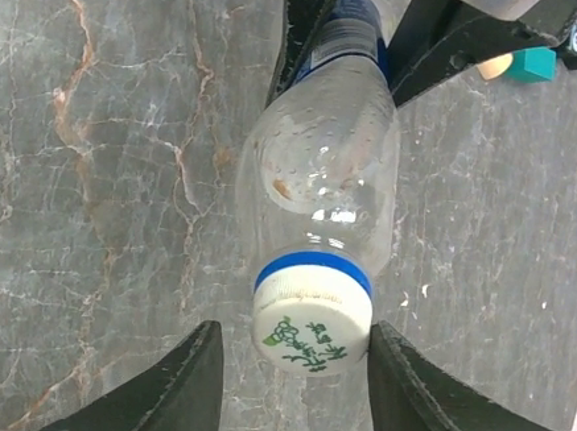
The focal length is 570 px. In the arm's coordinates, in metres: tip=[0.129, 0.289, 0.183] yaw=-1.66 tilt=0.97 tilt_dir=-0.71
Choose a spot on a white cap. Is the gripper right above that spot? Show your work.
White cap: at (313, 307)
Where the gripper would land: (294, 328)
Error right in the image ≈ -0.004 m
Error up in the image ≈ 0.008 m
Image right, in the arm's axes = (cos(yaw), sin(yaw)) = (cos(-1.66), sin(-1.66)) = (-0.089, -0.996)
Image up, in the arm's axes = (-sin(yaw), cos(yaw)) = (0.996, -0.089)
Move = error right × image right + error up × image up = -0.004 × (-0.089, -0.996) + 0.008 × (0.996, -0.089) = (0.008, 0.003) m
New position = tip + move = (0.129, 0.289) + (0.008, 0.003) = (0.137, 0.292) m
Length of the move = √(0.008² + 0.003²) = 0.009 m
Lined up (within 0.02 m)? 0.009 < 0.02, so yes
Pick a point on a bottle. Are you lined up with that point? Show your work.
Bottle: at (317, 169)
Where the gripper would land: (294, 328)
Error right in the image ≈ 0.017 m
Error up in the image ≈ 0.041 m
Image right, in the arm's axes = (cos(yaw), sin(yaw)) = (cos(-1.66), sin(-1.66)) = (-0.089, -0.996)
Image up, in the arm's axes = (-sin(yaw), cos(yaw)) = (0.996, -0.089)
Move = error right × image right + error up × image up = 0.017 × (-0.089, -0.996) + 0.041 × (0.996, -0.089) = (0.039, -0.021) m
New position = tip + move = (0.129, 0.289) + (0.039, -0.021) = (0.168, 0.268) m
Length of the move = √(0.039² + (-0.021)²) = 0.044 m
Lined up (within 0.02 m)? 0.044 ≥ 0.02, so no
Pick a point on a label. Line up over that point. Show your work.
Label: at (351, 30)
Where the gripper would land: (294, 328)
Error right in the image ≈ 0.062 m
Error up in the image ≈ 0.092 m
Image right, in the arm's axes = (cos(yaw), sin(yaw)) = (cos(-1.66), sin(-1.66)) = (-0.089, -0.996)
Image up, in the arm's axes = (-sin(yaw), cos(yaw)) = (0.996, -0.089)
Move = error right × image right + error up × image up = 0.062 × (-0.089, -0.996) + 0.092 × (0.996, -0.089) = (0.086, -0.070) m
New position = tip + move = (0.129, 0.289) + (0.086, -0.070) = (0.215, 0.219) m
Length of the move = √(0.086² + (-0.070)²) = 0.111 m
Already lined up (within 0.02 m)? 0.111 ≥ 0.02, so no
